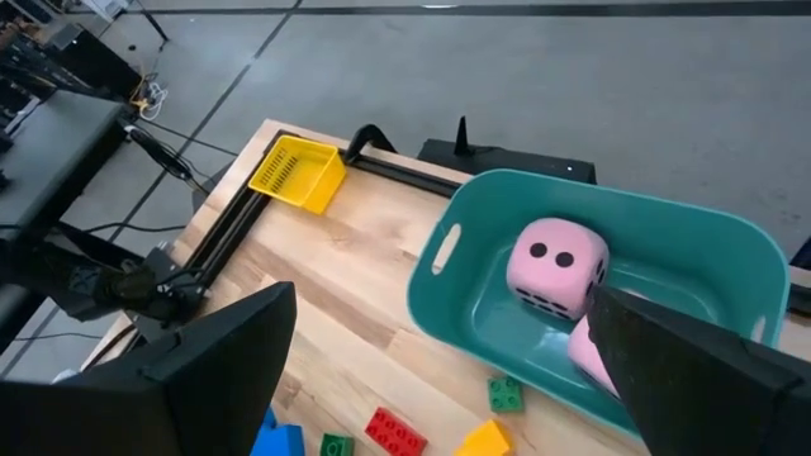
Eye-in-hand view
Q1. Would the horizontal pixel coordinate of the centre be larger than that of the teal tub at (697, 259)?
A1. no

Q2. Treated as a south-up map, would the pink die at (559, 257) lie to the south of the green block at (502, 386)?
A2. yes

